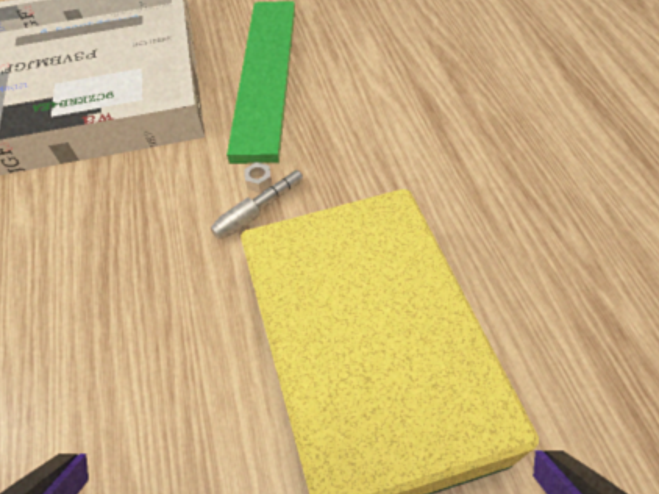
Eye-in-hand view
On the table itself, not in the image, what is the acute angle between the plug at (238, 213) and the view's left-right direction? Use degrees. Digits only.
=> 42
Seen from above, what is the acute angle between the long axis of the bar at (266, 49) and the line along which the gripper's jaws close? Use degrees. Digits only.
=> 87
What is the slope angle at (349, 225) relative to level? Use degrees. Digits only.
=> 0
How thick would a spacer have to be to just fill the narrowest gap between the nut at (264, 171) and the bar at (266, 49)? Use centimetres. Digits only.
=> 0.6
